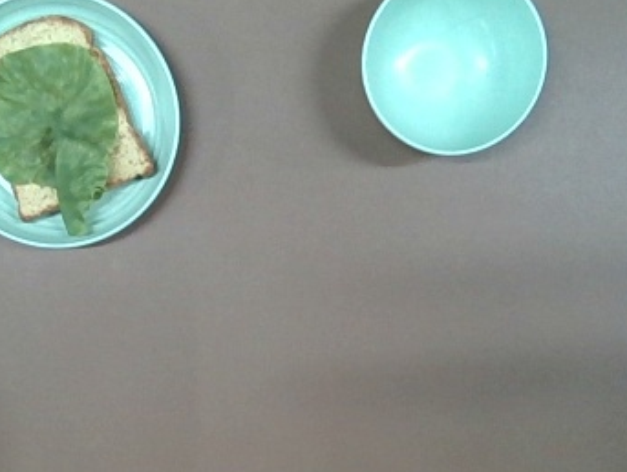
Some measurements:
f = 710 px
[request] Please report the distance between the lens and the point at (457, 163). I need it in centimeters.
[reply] 61.1
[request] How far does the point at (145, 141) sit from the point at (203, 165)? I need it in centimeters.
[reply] 5.1
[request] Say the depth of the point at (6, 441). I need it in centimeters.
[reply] 57.8
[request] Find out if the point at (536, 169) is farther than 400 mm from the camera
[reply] yes
